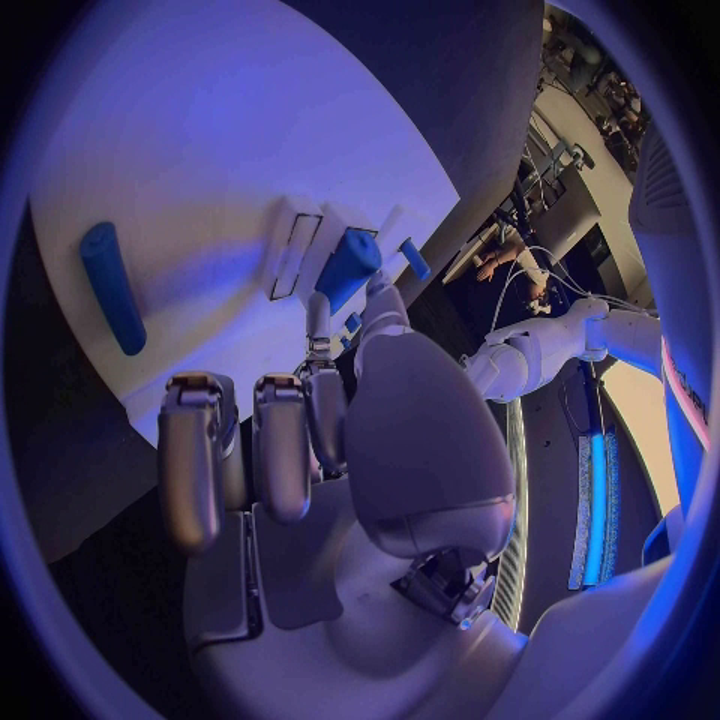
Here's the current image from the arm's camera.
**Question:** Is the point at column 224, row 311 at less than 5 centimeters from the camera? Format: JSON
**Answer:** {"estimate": false}

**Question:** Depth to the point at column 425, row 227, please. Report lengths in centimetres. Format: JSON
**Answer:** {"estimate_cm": 25.1}

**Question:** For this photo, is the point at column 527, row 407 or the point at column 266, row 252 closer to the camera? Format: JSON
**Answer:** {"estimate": "point at column 266, row 252"}

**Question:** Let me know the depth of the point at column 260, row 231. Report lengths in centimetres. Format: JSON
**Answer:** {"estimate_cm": 9.6}

